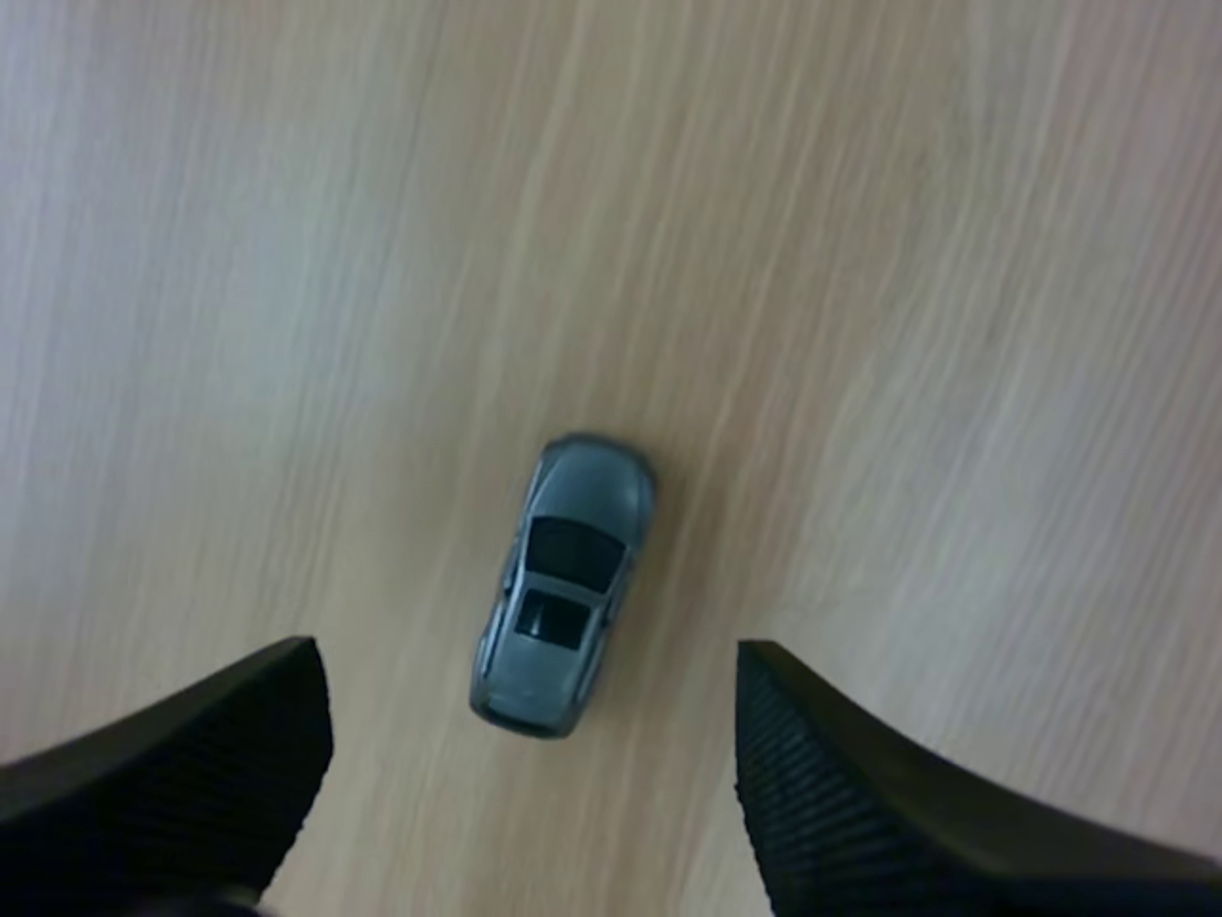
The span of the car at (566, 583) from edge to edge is 1.0 inches.
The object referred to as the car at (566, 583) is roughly 2.6 inches long.
